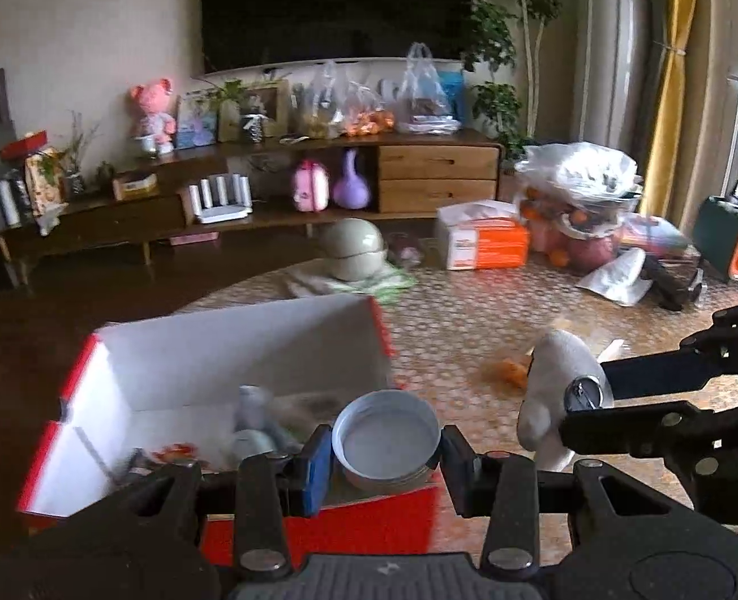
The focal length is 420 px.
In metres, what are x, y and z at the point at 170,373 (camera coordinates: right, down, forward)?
(-0.199, 0.070, 0.387)

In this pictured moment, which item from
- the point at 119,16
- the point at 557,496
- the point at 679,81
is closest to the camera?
the point at 557,496

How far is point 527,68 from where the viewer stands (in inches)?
62.33

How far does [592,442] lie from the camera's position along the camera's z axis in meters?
0.130

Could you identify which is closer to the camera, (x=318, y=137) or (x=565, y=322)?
(x=565, y=322)

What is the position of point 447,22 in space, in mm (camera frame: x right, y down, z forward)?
(324, -1222, 1551)

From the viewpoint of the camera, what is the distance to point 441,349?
487 mm

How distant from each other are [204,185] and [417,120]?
0.974 metres

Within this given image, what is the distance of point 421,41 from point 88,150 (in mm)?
1716

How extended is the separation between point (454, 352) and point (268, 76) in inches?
67.99

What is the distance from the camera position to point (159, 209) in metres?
1.673

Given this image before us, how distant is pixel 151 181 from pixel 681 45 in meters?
2.346

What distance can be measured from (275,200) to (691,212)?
1909mm

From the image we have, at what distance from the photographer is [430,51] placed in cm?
162.1

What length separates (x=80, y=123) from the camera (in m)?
1.697

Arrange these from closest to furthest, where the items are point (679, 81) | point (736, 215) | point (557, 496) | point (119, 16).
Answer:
point (557, 496)
point (736, 215)
point (679, 81)
point (119, 16)

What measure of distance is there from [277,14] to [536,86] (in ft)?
3.872

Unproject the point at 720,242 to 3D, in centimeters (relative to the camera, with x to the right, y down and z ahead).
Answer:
(68.9, -13.1, 61.9)

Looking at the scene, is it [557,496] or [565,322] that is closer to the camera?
[557,496]

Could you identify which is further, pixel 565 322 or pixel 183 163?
pixel 183 163

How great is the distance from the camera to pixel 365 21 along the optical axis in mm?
1551

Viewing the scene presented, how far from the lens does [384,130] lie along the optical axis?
173.0 cm

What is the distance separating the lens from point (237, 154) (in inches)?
65.44
